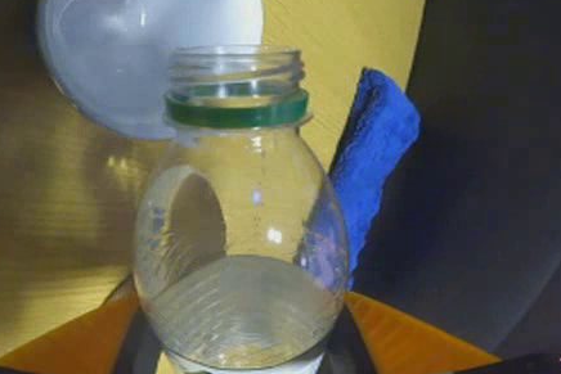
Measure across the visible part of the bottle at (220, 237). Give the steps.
True size ~ 6.0 cm
Edge pixels: (135, 237), (346, 237)
Size in pixels = 346 - 135 = 211 px
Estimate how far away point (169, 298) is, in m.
0.104
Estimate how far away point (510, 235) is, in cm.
36.7
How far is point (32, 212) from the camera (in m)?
0.144
